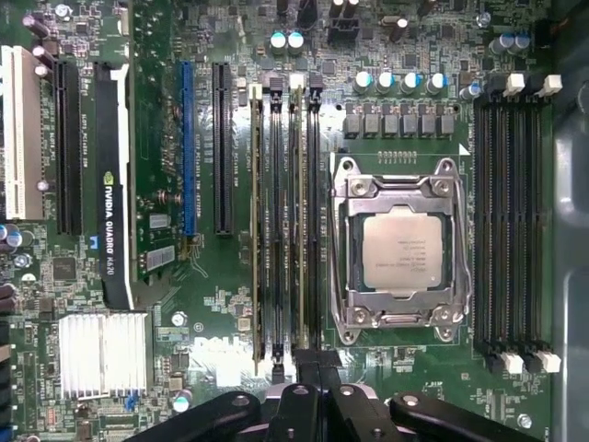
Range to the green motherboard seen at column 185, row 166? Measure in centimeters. The camera is 18.8 cm from the green motherboard seen at column 185, row 166.
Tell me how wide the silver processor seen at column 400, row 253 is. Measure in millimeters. Maybe 44 mm.
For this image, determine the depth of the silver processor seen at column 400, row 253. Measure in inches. It's 7.7 in away.
